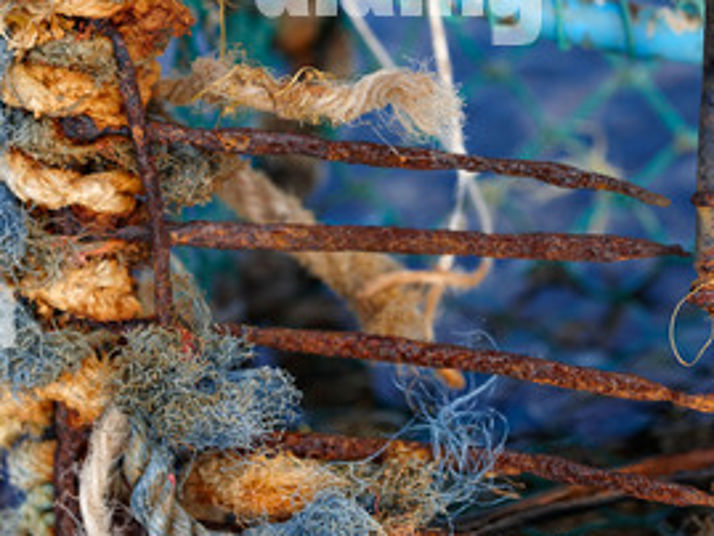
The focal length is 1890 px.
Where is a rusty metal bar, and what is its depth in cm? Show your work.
Location: (391, 240)
Opposite edges: (72, 234), (683, 250)
Size in the image = √((683 - 72)² + (250 - 234)²) = 611 px
True size ≈ 18.0 cm
Distance = focal length × true size / size in the image = 1890 × 18.0 / 611 = 55.7 cm
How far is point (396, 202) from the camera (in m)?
0.80
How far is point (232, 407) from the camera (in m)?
0.56
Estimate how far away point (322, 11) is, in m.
0.78
